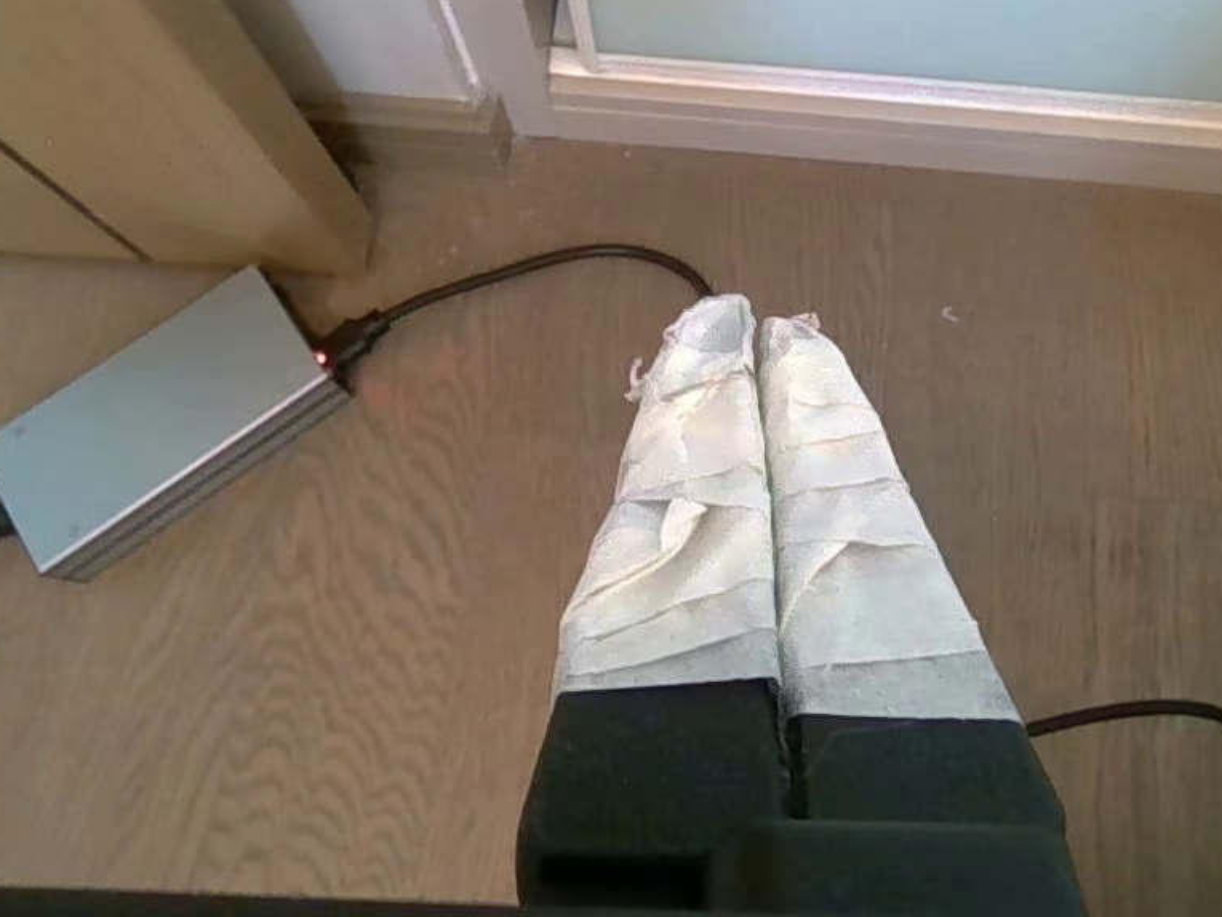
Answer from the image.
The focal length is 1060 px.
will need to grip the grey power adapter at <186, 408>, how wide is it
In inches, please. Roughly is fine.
About 4 in.
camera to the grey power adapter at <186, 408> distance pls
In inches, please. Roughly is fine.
About 26 in.
